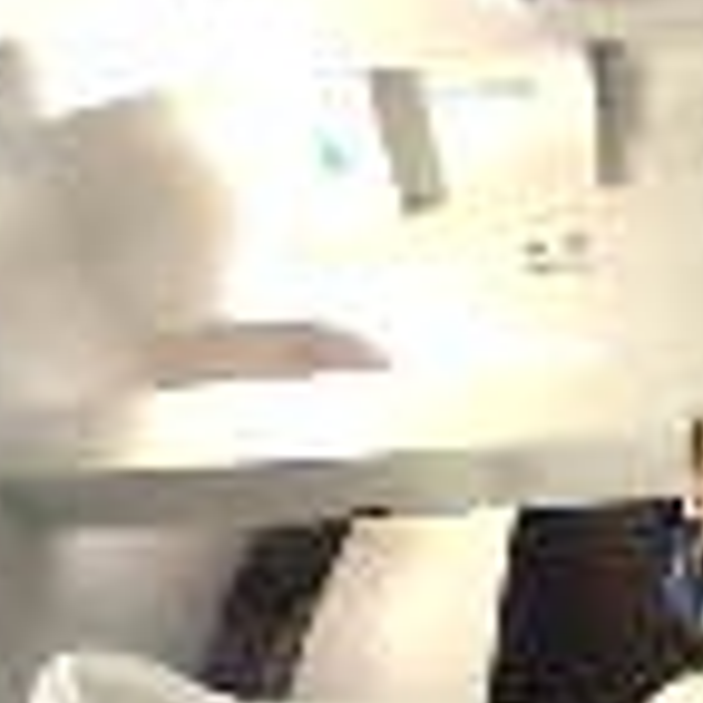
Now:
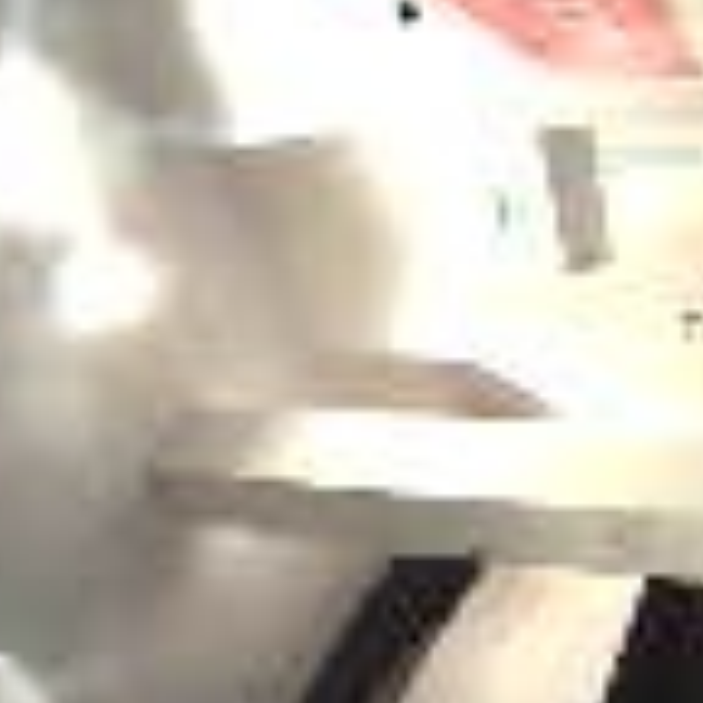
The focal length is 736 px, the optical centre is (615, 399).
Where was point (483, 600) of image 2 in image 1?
[354, 562]
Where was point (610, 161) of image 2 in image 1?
[440, 100]
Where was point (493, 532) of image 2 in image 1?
[362, 487]
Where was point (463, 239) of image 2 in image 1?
[293, 194]
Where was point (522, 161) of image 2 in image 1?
[351, 105]
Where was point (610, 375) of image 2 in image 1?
[456, 316]
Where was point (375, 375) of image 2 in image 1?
[214, 349]
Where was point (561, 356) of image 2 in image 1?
[404, 302]
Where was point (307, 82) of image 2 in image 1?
[123, 47]
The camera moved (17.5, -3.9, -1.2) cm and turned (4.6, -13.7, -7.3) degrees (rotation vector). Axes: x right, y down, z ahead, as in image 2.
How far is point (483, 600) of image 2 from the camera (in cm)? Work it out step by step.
In image 1: (354, 562)
Lens distortion: too large to triangulate
Depth ≈ 504.9 cm
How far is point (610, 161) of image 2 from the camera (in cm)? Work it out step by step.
In image 1: (440, 100)
Lens distortion: too large to triangulate
Depth ≈ 352.6 cm
